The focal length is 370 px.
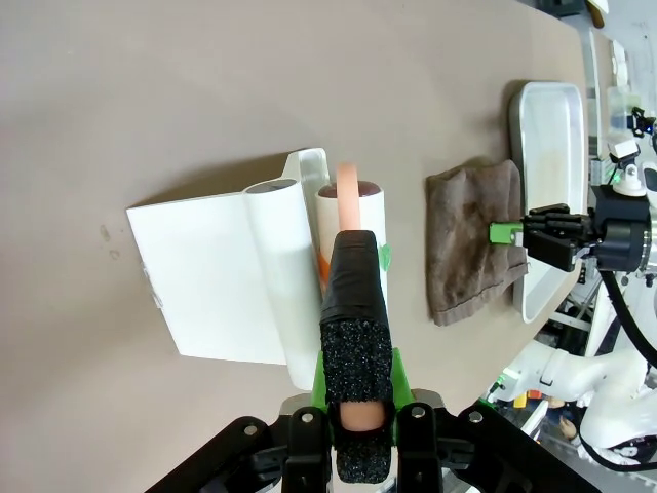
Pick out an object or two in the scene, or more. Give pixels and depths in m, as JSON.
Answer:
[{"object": "roller", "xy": [349, 221], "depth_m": 0.168}]

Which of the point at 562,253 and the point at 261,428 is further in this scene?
the point at 562,253

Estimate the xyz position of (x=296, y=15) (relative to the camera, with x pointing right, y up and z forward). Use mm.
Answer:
(-23, 166, 225)

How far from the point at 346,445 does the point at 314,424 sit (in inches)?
0.71

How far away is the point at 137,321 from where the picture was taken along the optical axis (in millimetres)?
210

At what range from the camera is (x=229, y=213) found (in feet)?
0.57

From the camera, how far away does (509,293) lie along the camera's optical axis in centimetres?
51.5

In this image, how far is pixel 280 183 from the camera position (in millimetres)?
158

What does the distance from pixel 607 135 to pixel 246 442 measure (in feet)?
6.21

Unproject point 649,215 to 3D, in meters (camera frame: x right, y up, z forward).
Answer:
(0.326, 0.038, 0.276)

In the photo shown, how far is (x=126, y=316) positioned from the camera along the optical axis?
20.5 centimetres

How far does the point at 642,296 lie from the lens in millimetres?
2415

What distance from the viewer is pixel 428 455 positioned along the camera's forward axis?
7.8 centimetres

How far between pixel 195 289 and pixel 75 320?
81 millimetres

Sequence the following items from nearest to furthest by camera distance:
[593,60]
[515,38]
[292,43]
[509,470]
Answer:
[509,470], [292,43], [515,38], [593,60]

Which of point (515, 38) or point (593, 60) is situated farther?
point (593, 60)

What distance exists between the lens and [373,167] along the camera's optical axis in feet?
0.98

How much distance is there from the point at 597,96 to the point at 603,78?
150mm
